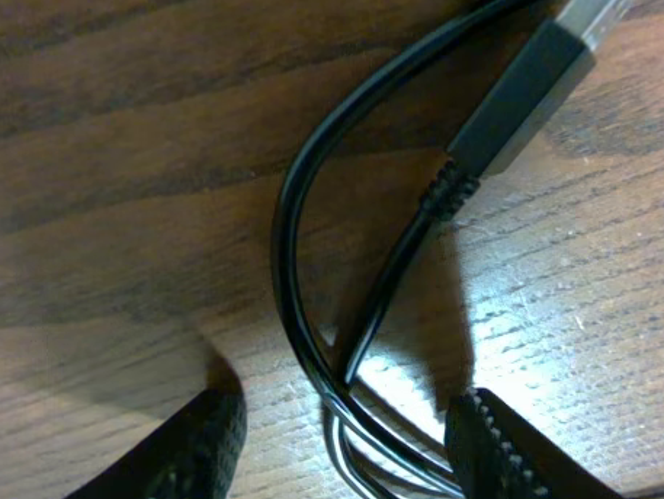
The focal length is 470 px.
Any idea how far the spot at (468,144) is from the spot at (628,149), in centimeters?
3.0 cm.
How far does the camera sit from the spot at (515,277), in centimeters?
8.7 cm.
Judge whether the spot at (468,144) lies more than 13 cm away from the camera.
No.
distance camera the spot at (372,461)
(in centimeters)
10.3 cm.
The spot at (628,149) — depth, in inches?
3.1 in.
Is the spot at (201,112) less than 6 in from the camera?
Yes.
